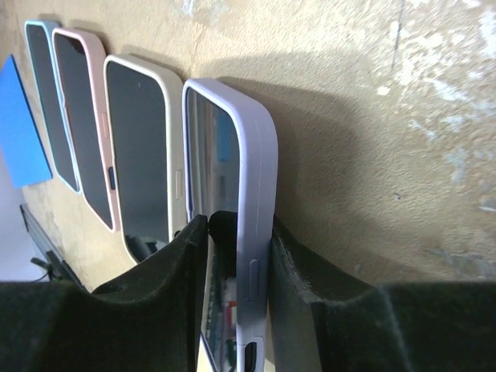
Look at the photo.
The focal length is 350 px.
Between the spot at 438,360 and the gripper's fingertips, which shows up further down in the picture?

The spot at 438,360.

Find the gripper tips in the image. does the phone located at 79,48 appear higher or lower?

Higher.

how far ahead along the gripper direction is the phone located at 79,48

~126 millimeters.

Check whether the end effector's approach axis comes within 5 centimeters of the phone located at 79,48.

No.

